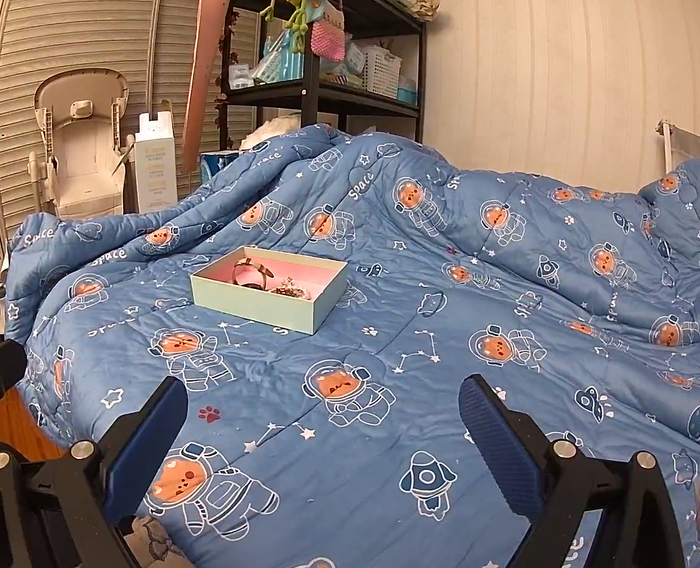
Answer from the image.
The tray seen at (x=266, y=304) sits 43.8 cm from the camera.
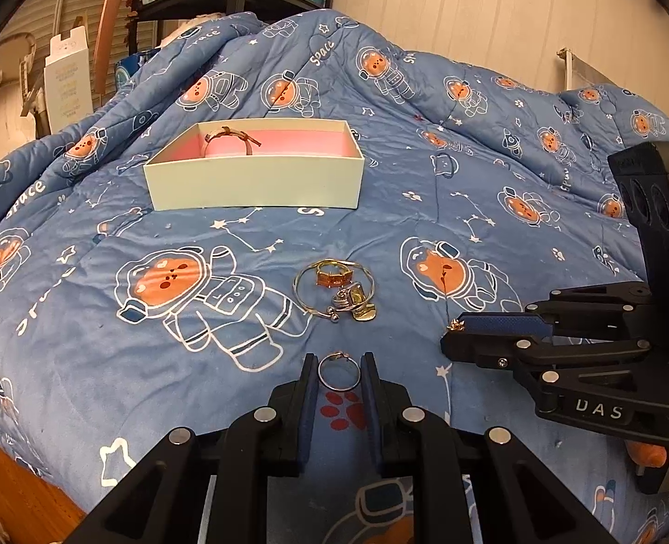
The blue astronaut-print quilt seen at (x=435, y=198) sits 30.2 cm from the camera.
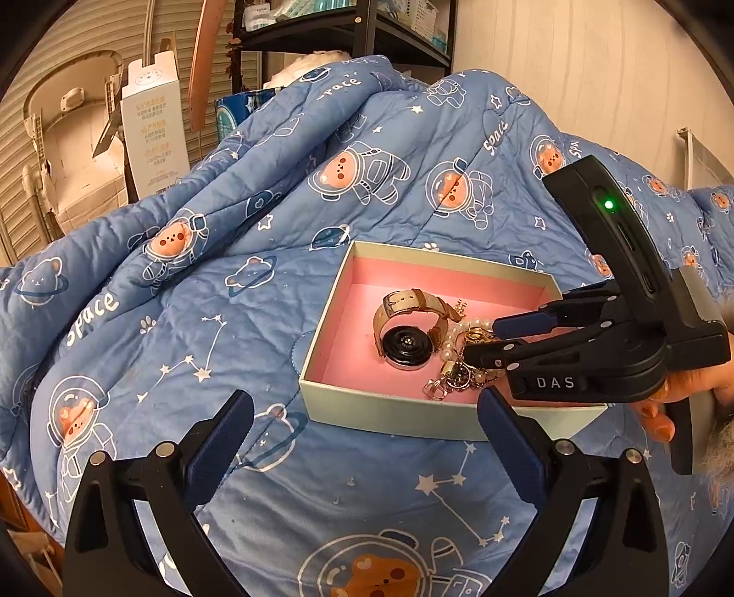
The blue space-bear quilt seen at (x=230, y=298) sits 24.1 cm from the camera.
